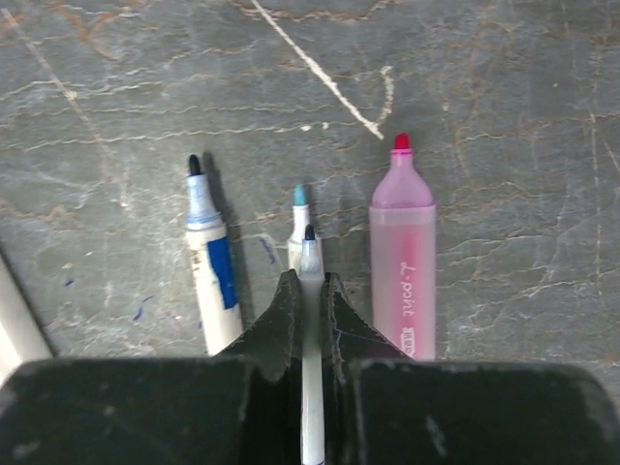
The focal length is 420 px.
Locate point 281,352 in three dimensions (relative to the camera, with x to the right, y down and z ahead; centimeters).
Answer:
(-0.5, 2.3, 8.0)

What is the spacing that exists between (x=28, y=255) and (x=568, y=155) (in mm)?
215

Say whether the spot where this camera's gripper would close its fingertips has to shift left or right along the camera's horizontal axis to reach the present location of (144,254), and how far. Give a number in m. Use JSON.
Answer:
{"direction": "left", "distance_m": 0.069}

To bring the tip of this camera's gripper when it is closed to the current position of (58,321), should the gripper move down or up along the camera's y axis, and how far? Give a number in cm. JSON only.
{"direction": "down", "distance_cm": 2.1}

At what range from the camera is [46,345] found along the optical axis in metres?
0.18

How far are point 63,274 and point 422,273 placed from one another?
0.479ft

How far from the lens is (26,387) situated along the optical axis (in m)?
0.03

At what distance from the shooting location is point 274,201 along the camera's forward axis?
0.529 feet

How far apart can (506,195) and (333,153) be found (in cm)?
6.6

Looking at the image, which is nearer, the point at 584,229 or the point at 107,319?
the point at 584,229

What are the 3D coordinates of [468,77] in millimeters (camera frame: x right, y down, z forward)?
(56, -54, 145)

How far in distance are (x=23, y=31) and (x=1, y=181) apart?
0.06 meters

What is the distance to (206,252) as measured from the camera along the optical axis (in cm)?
15.5

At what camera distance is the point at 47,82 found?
0.16 metres

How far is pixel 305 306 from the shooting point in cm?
11.0

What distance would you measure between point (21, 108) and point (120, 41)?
0.156 feet

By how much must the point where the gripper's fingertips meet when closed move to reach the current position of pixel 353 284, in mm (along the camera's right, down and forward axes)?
(15, 3, 17)

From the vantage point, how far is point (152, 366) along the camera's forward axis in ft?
0.11

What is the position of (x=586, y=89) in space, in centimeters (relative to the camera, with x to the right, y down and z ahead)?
(9.7, -5.0, 14.3)

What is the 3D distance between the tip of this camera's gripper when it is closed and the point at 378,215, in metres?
0.03

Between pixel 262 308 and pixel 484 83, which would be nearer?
pixel 484 83

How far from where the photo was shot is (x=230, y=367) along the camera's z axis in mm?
34

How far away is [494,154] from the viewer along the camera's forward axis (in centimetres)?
15.1

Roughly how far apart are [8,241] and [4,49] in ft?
0.24

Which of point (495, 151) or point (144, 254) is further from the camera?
point (144, 254)
